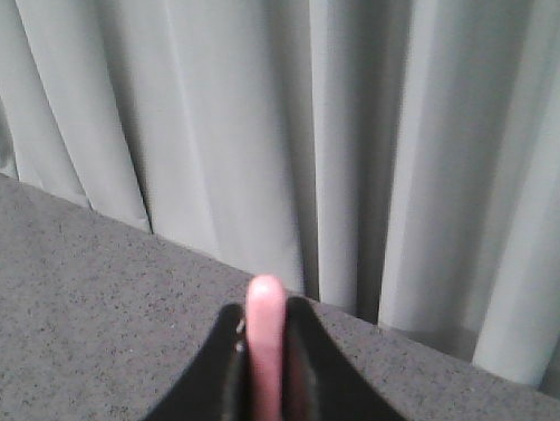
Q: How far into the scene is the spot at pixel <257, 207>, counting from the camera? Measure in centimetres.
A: 50.1 centimetres
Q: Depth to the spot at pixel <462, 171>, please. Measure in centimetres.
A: 42.2 centimetres
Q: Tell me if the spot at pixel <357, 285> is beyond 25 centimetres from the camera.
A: yes
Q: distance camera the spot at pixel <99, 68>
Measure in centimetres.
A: 51.5 centimetres
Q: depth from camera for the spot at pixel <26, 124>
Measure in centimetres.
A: 61.6 centimetres
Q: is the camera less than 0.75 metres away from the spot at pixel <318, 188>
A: yes
